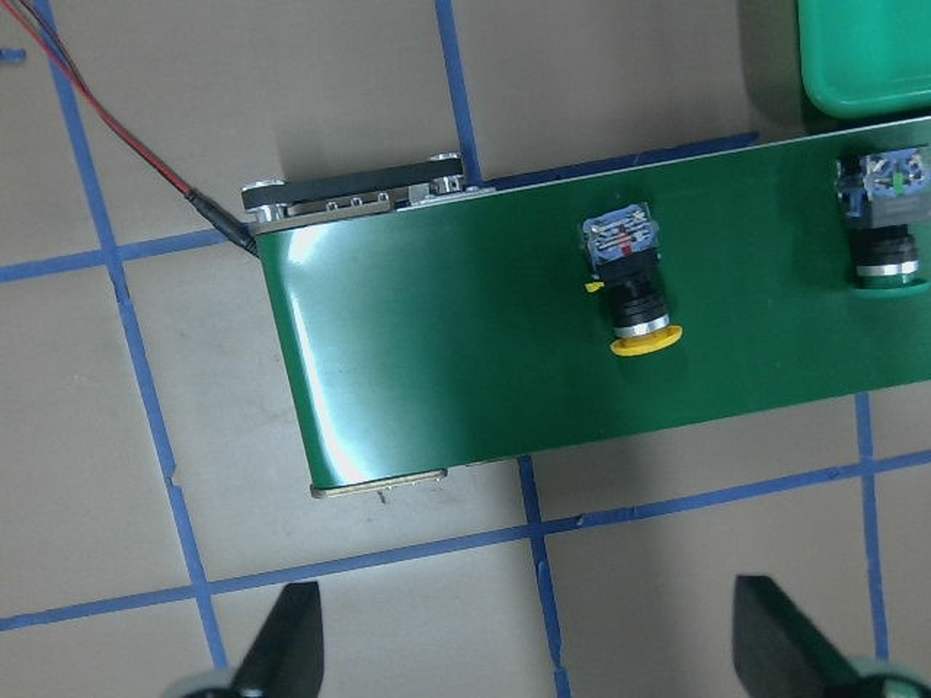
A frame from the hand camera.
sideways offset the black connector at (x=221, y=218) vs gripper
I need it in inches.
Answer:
6.7 inches to the left
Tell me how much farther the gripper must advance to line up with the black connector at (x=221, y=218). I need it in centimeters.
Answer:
28.0 centimeters
